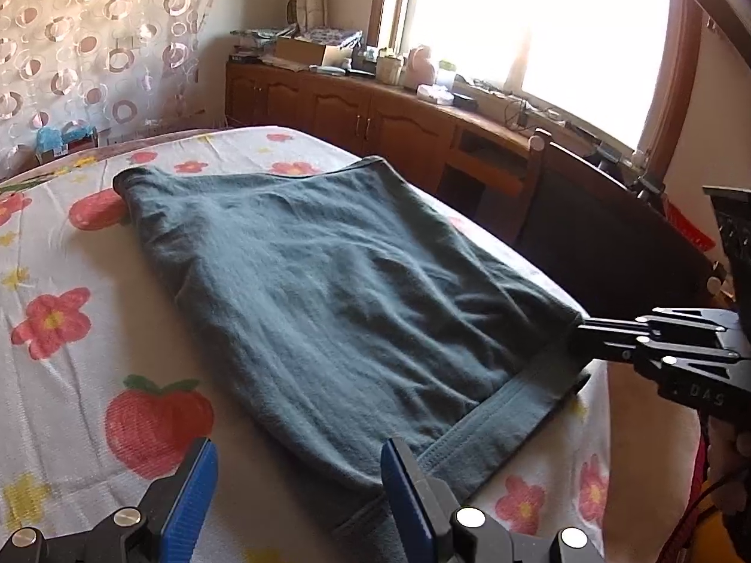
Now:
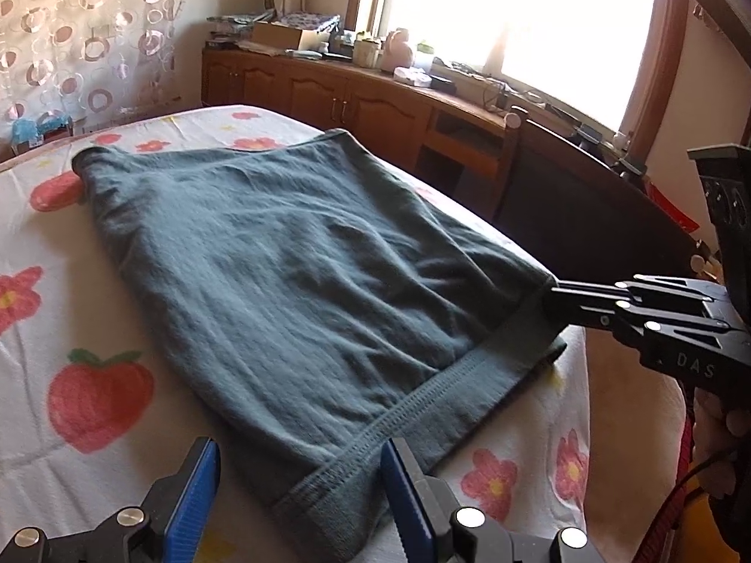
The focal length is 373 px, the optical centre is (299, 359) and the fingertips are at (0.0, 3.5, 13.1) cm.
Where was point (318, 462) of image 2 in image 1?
[377, 491]
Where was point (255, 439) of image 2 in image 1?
[321, 471]
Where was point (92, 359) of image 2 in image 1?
[150, 386]
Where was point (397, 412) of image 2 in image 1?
[443, 443]
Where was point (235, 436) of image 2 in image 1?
[301, 468]
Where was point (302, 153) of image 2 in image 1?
[340, 181]
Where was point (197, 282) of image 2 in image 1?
[256, 315]
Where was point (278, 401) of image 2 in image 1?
[340, 435]
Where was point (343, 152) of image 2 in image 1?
[380, 180]
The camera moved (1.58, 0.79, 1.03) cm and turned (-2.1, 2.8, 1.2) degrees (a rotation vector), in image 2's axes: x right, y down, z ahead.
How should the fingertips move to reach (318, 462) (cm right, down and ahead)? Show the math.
Match in image 1: (377, 491)
Lens distortion: too large to triangulate
Depth by eye ≈ 11.4 cm
Right of the camera = (x − centre x) × depth ÷ focal length = (318 − 299) × 11.4 ÷ 373 = 0.6 cm
Down from the camera = (y − centre y) × depth ÷ focal length = (462 − 359) × 11.4 ÷ 373 = 3.1 cm
From the fingertips = (right, down, depth) − fingertips = (0.6, 3.1, 11.4) − (0.0, 3.5, 13.1) = (0.6, -0.4, -1.7) cm
Would closing now pinch that exact spot? yes
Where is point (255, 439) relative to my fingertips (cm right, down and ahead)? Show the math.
Match in image 1: (321, 471)
Lens distortion: small
Without the rotation = (321, 471) rotated by (2.1, -2.8, -1.2) degrees = (305, 456)
Disparity in x = 305 − 255 = 50 px
Pixels from centre = 305 − 299 = 6 px
Depth = (focal length × move right − pixels from centre × move ahead) ÷ disparity = (373 × 1.58 − 6 × 1.03) ÷ 50 = (589.34 − 6.18) ÷ 50 = 583.16 ÷ 50 = 11.7 cm
Right of the camera = (x − centre x) × depth ÷ focal length = (255 − 299) × 11.7 ÷ 373 = -1.4 cm
Down from the camera = (y − centre y) × depth ÷ focal length = (439 − 359) × 11.7 ÷ 373 = 2.5 cm
From the fingertips = (right, down, depth) − fingertips = (-1.4, 2.5, 11.7) − (0.0, 3.5, 13.1) = (-1.4, -1.0, -1.4) cm
Would closing now pinch that exact spot? maybe
